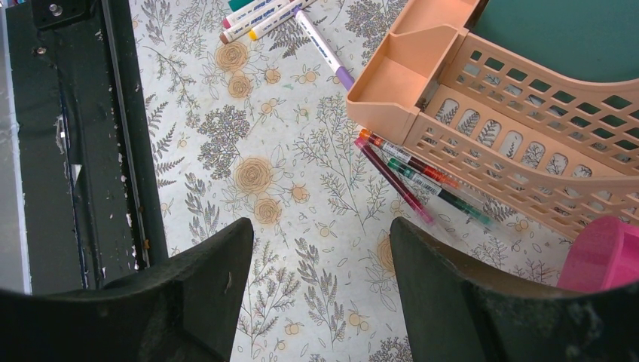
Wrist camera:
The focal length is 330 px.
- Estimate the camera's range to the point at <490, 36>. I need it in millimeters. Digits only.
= 293
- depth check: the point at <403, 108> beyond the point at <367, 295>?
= No.
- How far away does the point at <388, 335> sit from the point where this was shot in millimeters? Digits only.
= 310
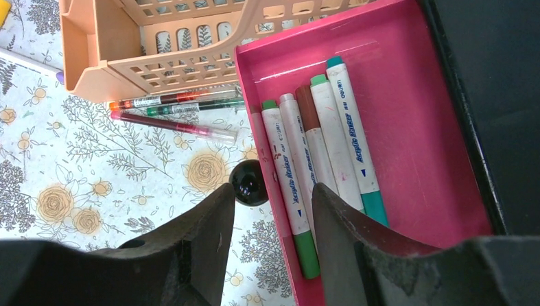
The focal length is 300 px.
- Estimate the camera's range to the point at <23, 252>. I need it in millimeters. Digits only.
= 34
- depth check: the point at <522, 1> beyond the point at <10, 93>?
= No.
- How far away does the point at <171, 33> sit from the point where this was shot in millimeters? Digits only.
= 340
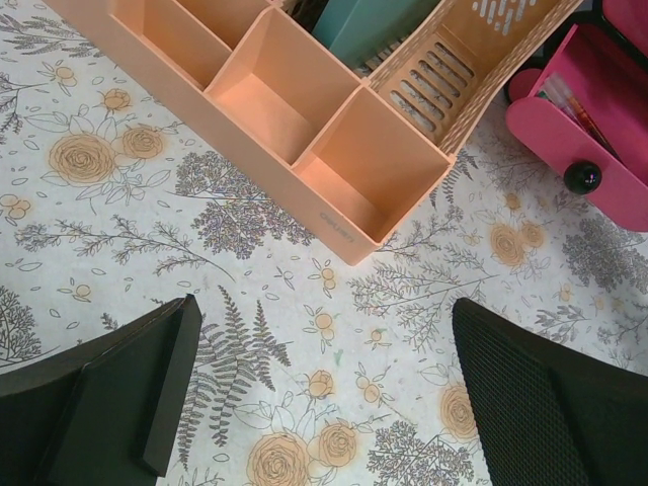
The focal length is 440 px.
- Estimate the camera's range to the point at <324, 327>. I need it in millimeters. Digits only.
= 312
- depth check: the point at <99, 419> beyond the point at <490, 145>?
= No.
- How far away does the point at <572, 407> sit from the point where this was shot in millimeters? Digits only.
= 74
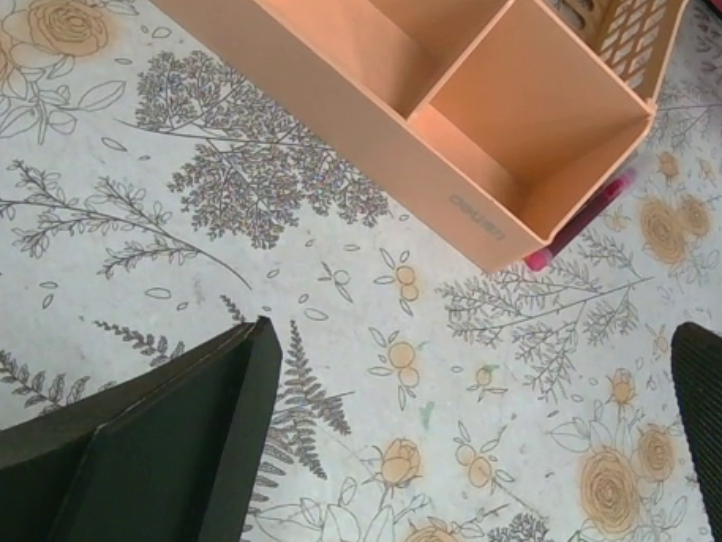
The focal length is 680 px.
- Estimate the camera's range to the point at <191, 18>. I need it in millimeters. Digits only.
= 290
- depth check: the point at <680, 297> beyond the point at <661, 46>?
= Yes.
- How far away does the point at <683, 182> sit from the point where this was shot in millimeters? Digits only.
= 432
